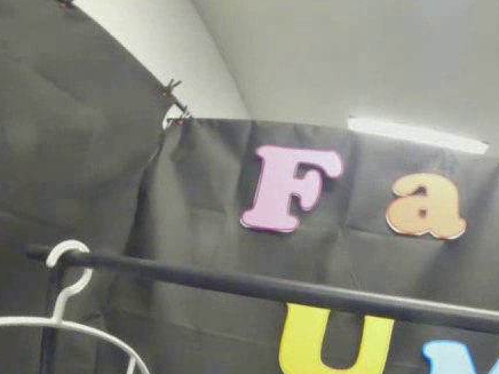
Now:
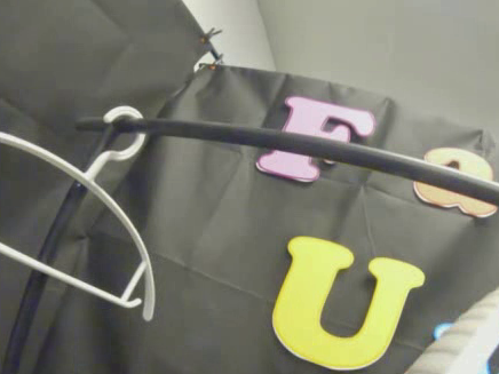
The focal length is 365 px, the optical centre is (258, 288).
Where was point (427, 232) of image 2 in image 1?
[404, 262]
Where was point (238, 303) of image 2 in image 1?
[248, 352]
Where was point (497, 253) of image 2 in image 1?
[471, 268]
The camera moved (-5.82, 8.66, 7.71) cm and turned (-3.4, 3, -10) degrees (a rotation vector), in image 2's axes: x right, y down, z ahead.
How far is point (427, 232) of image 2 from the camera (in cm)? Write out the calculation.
In image 1: (404, 262)
Lens distortion: too large to triangulate
Depth by eye ≈ 83.1 cm
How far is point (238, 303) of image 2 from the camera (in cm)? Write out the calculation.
In image 1: (248, 352)
Lens distortion: too large to triangulate
Depth by eye ≈ 81.7 cm
